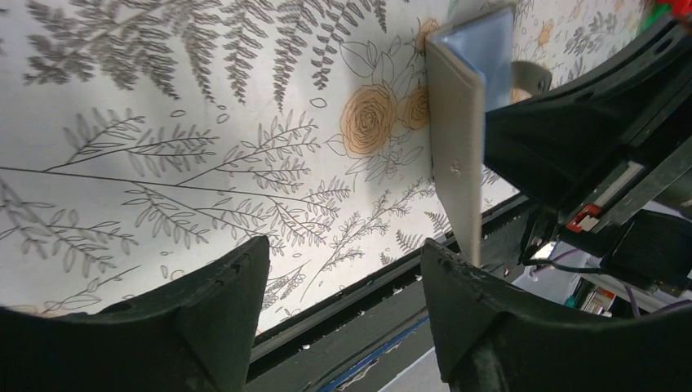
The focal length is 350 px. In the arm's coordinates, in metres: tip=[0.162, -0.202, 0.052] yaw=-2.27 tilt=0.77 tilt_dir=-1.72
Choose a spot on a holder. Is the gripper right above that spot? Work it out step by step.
Holder: at (457, 155)
Going straight down, the gripper lands at: (289, 204)
Offset right in the image ≈ 0.084 m
Offset up in the image ≈ 0.018 m
Image right, in the arm's axes = (cos(yaw), sin(yaw)) = (cos(-2.27), sin(-2.27)) = (-0.644, -0.765)
Image up, in the arm's axes = (-sin(yaw), cos(yaw)) = (0.765, -0.644)
Move = offset right × image right + offset up × image up = 0.084 × (-0.644, -0.765) + 0.018 × (0.765, -0.644) = (-0.040, -0.076) m
Goal = tip + move = (0.162, -0.202) + (-0.040, -0.076) = (0.122, -0.278) m
Distance to move = √((-0.040)² + (-0.076)²) = 0.086 m
Lined up (within 0.02 m)? 0.086 ≥ 0.02, so no
